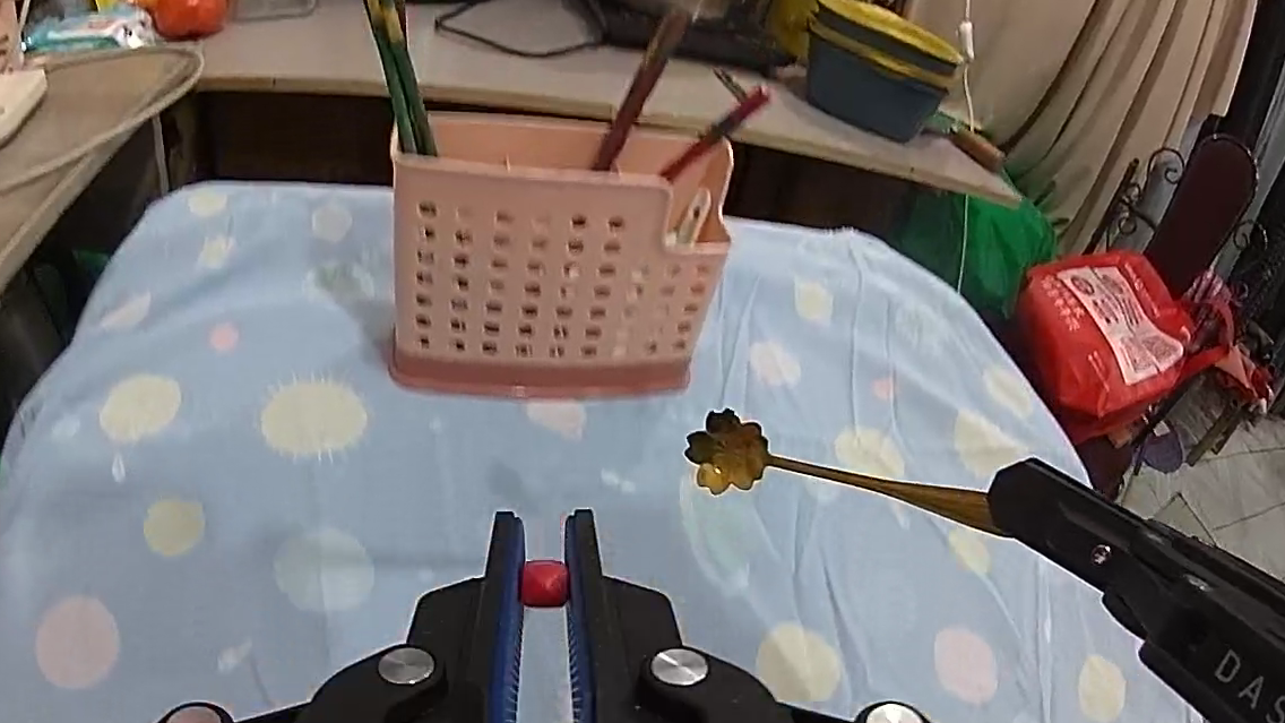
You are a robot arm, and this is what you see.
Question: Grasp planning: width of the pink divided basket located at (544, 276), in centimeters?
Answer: My estimate is 17.9 cm.

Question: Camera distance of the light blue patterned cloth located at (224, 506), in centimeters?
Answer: It's about 32.3 cm away.

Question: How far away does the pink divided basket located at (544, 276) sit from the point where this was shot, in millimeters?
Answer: Somewhere near 362 mm.

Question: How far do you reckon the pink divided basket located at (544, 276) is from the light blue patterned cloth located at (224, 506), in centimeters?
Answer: My estimate is 20.5 cm.

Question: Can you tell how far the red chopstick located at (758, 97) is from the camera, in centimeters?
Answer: Estimated at 29.1 cm.

